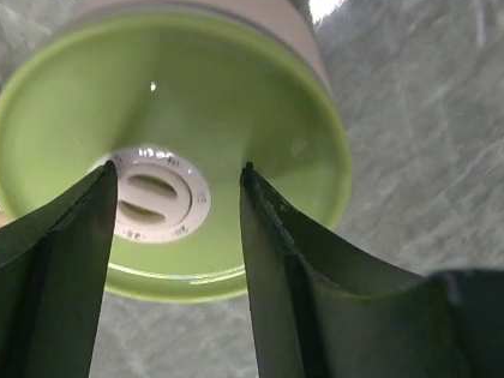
How far does the green lid sit to either side of the jaws? Report lengths in millimetres. Roughly is fine. Count right as positive.
Answer: 5
What is the distance between the camera and the green lid? Report lengths in millimetres. Roughly is fine.
Answer: 131
